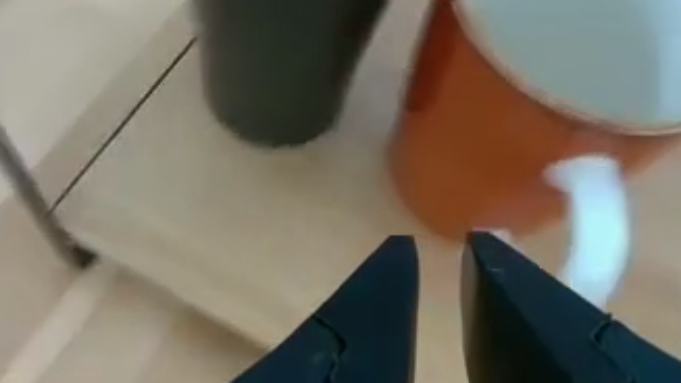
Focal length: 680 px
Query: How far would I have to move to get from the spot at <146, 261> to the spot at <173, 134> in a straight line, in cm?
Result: Close to 5.4 centimeters.
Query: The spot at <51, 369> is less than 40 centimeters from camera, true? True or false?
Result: True
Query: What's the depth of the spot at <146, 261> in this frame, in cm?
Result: Roughly 25.5 centimeters from the viewpoint.
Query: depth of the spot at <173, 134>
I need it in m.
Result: The depth is 0.277 meters.
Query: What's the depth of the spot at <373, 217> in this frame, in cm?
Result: About 27.7 centimeters from the camera.
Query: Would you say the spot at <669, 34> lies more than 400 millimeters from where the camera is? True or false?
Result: False
